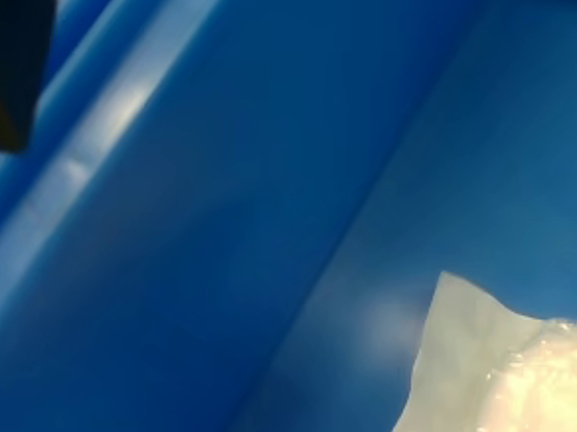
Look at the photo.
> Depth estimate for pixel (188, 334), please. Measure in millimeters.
It's roughly 227mm from the lens.
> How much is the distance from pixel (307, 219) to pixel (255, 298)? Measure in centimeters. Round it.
Straight line: 2cm.
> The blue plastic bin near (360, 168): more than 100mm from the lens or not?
yep
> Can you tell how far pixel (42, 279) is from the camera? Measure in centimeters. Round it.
Roughly 17cm.
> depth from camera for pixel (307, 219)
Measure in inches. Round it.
About 10in.
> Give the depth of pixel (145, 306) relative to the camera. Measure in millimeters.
The camera is 204mm from pixel (145, 306).
